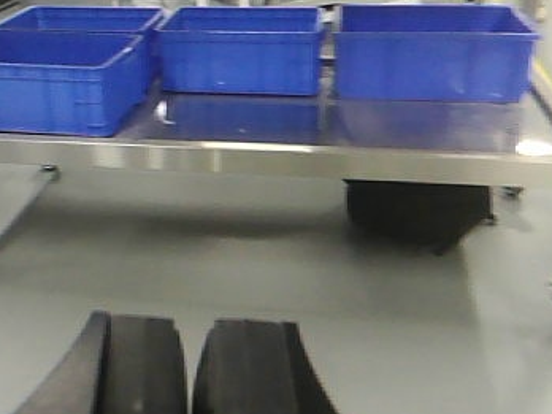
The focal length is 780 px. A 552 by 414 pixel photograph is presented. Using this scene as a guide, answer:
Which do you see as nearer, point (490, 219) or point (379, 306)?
point (379, 306)

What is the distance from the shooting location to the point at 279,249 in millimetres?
2024

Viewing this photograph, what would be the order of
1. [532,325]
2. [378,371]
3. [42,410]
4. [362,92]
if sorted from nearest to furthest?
[42,410], [378,371], [532,325], [362,92]

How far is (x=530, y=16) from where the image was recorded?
7.458 ft

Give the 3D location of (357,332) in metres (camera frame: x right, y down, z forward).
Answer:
(0.172, 0.268, 1.720)

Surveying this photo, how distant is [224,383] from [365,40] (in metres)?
1.879

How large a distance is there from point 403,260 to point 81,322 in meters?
0.807

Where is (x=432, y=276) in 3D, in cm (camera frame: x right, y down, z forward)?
(36.7, 16.6, 194.2)

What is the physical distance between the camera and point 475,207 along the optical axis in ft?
6.676

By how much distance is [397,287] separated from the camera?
1.889 metres

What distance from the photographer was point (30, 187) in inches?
91.42

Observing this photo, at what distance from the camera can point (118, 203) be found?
7.331 feet

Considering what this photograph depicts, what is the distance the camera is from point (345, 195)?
7.628 ft

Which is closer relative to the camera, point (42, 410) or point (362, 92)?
point (42, 410)

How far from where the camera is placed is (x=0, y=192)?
2280mm

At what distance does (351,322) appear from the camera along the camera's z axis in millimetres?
1750

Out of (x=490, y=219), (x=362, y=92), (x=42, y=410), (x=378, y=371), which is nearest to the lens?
(x=42, y=410)

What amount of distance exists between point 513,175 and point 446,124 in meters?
0.238

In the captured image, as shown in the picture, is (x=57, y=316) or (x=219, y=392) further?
(x=57, y=316)

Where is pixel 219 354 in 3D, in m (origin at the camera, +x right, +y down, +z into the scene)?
(-0.007, 0.020, 0.105)

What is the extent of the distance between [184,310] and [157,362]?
167.8 cm

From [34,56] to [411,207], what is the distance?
3.442 feet

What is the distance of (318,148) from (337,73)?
0.370 m
